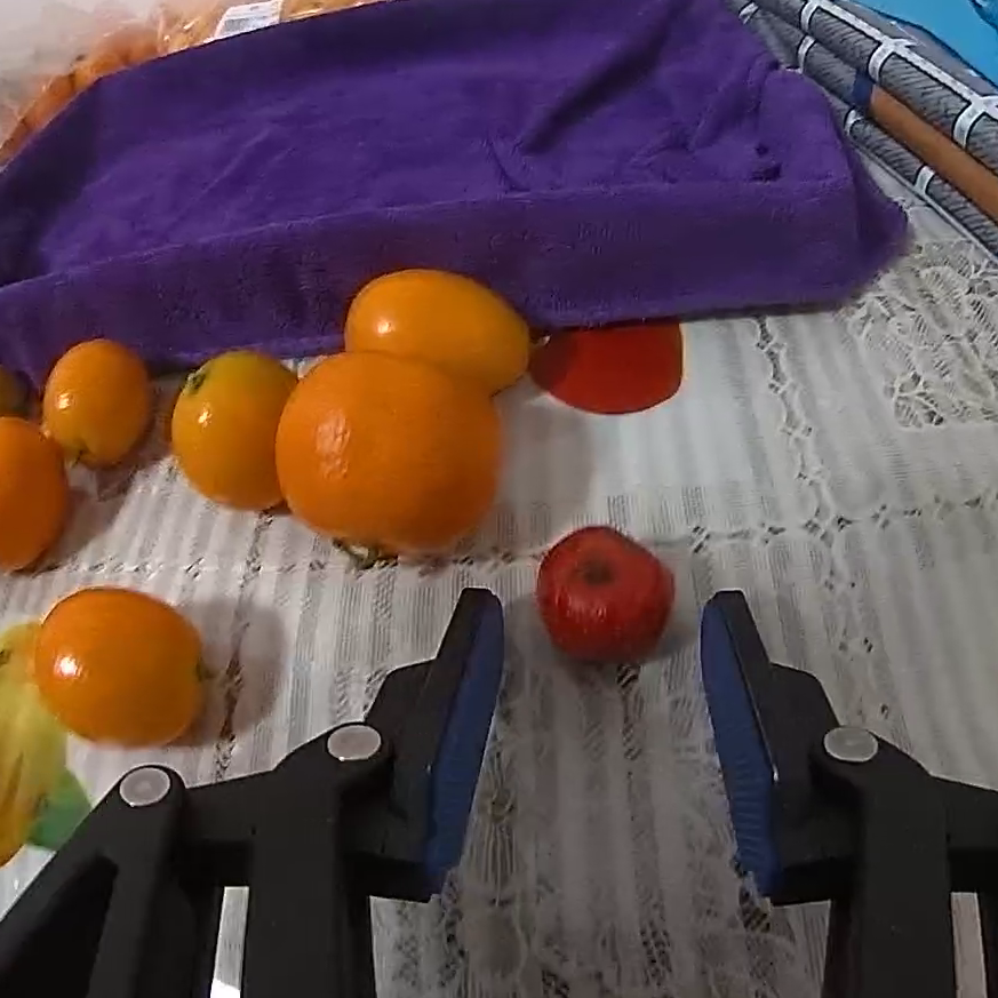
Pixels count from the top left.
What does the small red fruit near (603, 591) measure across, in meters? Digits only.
0.023

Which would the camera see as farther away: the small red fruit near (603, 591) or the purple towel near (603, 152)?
purple towel

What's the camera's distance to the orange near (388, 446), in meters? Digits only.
0.115

